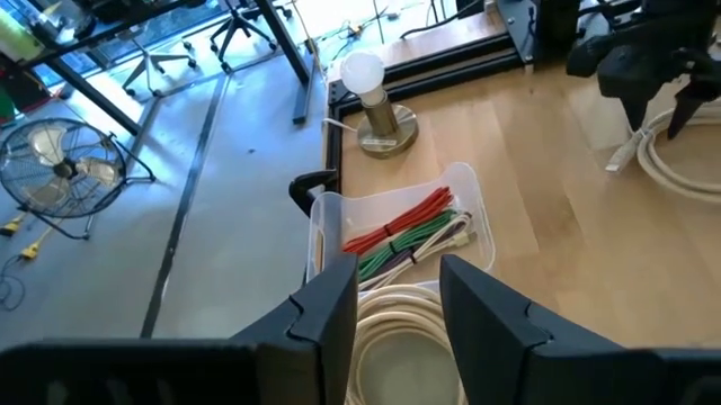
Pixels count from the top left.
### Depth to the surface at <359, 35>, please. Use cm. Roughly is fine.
about 237 centimetres

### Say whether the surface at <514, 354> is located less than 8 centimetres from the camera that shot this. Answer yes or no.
yes

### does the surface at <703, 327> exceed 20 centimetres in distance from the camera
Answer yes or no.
yes

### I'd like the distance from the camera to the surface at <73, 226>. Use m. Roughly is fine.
about 2.26 metres

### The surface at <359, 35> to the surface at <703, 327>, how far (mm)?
about 2409 millimetres

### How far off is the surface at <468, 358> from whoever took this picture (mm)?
about 83 millimetres

